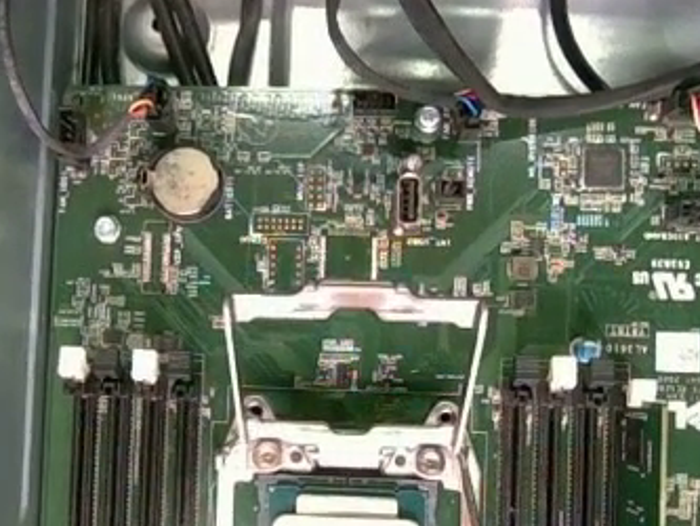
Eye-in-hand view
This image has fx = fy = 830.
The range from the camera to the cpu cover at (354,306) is 0.240 m.
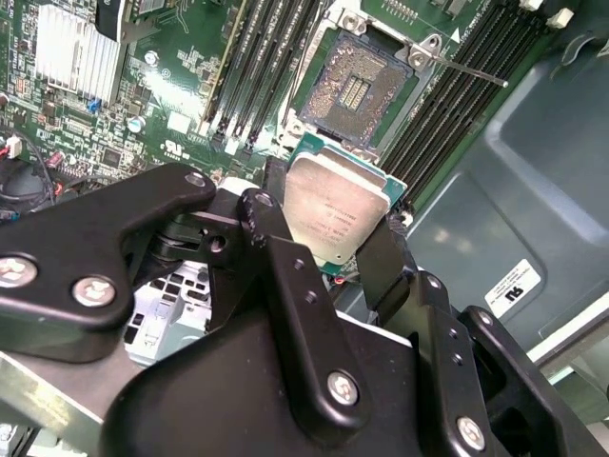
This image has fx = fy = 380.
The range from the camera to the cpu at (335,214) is 0.149 m.
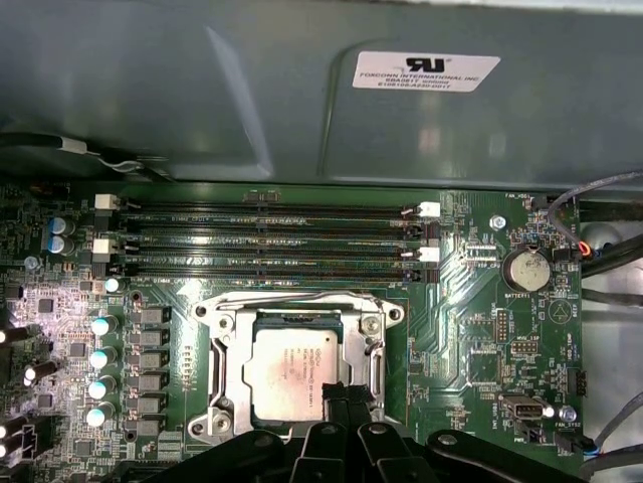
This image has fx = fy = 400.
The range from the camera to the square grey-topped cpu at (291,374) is 0.184 m.
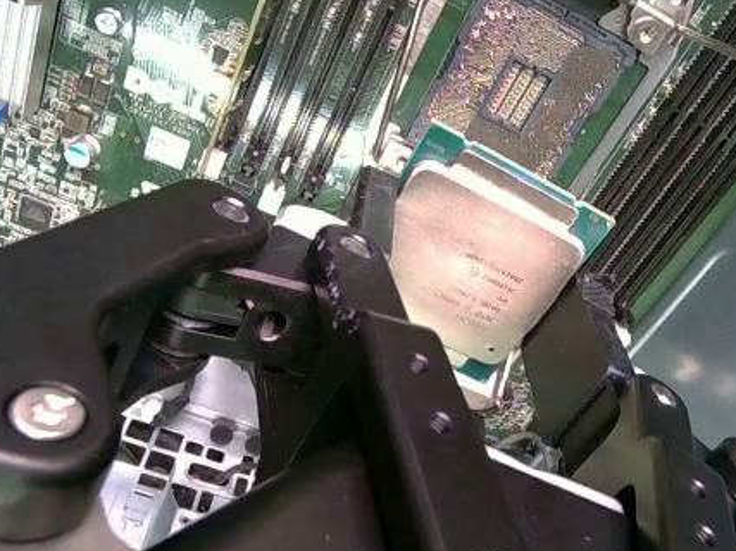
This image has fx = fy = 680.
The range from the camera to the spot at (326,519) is 0.069 m.
